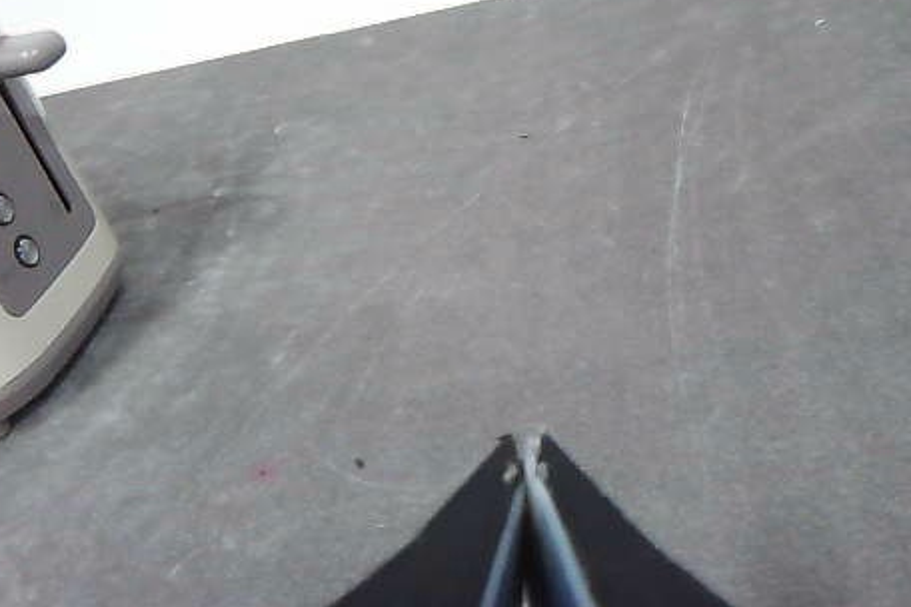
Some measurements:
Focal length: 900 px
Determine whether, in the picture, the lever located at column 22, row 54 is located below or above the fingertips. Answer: The lever located at column 22, row 54 appears above the fingertips in the picture.
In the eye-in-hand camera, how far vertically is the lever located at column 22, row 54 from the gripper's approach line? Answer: I'd say 1.1in up.
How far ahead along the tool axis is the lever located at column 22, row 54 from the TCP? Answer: 10.5in more.
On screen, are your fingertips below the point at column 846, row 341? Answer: Yes.
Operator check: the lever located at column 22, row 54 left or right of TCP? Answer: Easy: left.
